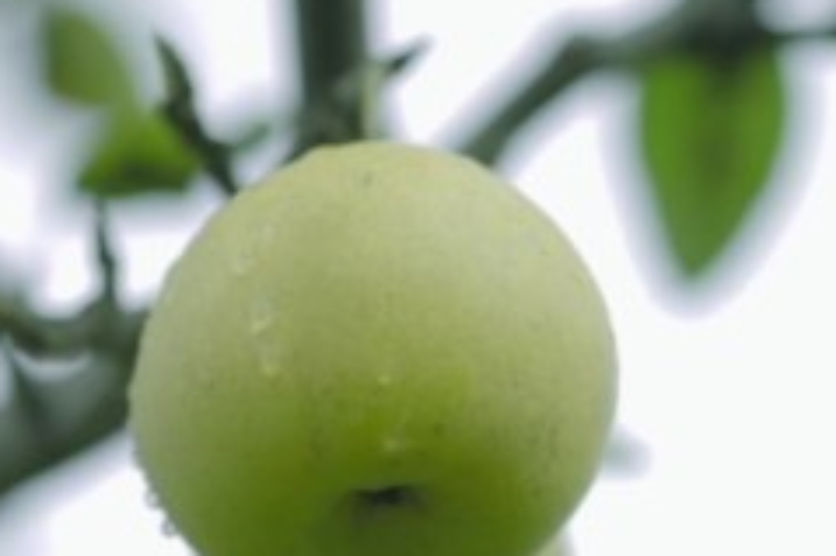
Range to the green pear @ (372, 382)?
about 60.2 centimeters
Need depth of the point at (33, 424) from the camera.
about 73.7 centimeters
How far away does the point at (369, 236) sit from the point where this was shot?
about 60.2 centimeters
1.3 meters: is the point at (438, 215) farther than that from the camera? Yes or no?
no
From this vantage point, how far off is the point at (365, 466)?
about 60.7 centimeters
